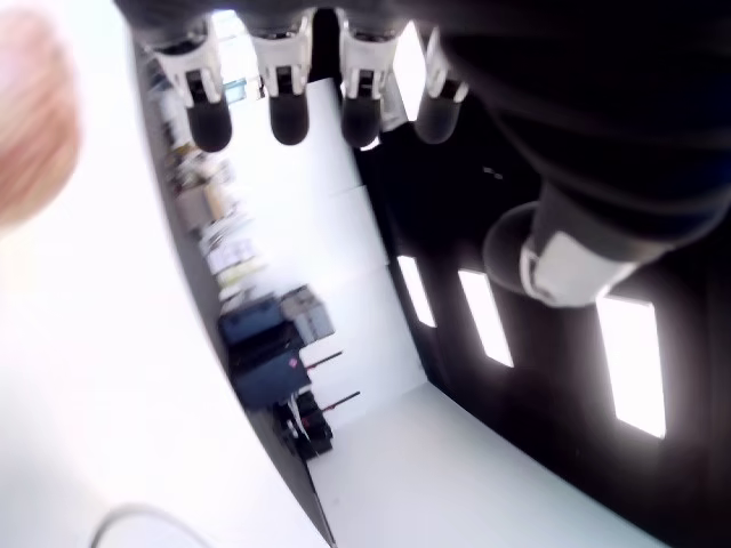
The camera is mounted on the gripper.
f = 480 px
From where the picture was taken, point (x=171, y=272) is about 636 millimetres away.
